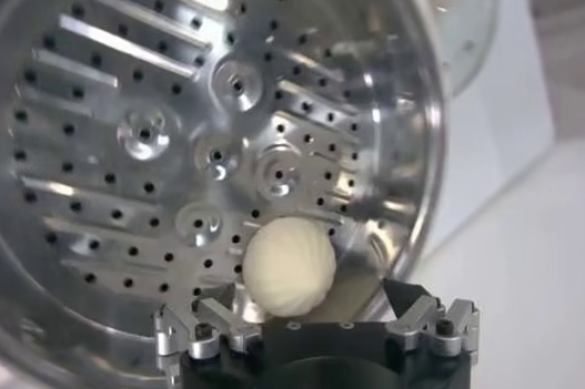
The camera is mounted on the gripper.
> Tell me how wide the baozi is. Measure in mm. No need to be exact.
72 mm
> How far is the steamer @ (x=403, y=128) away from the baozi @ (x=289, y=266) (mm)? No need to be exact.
139 mm
